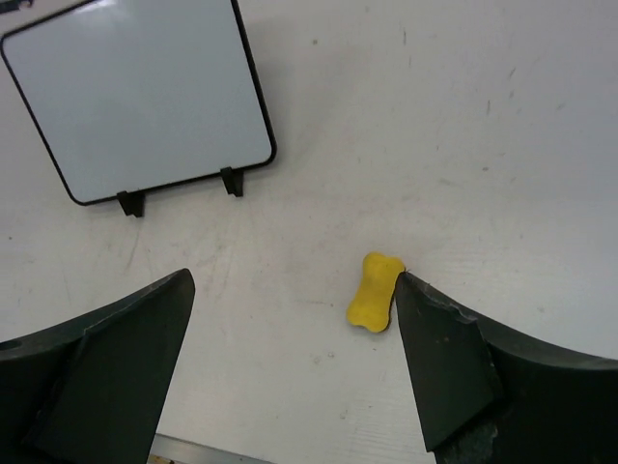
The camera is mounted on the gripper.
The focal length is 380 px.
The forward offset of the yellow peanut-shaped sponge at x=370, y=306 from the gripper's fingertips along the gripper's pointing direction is 91 millimetres.
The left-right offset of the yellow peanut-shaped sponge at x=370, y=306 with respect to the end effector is 62 millimetres to the right.
